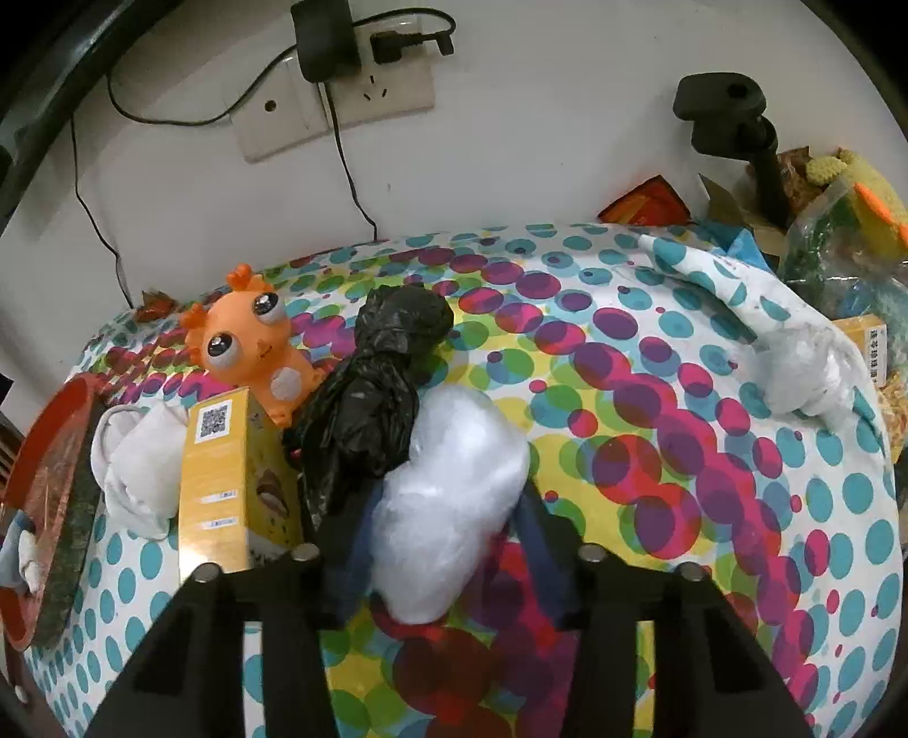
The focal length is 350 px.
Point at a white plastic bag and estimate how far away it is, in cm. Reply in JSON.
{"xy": [440, 511], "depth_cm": 10.1}
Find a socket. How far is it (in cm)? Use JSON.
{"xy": [376, 96], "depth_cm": 18.9}
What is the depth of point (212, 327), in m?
0.135
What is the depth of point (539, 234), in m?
0.263
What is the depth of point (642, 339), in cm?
17.4
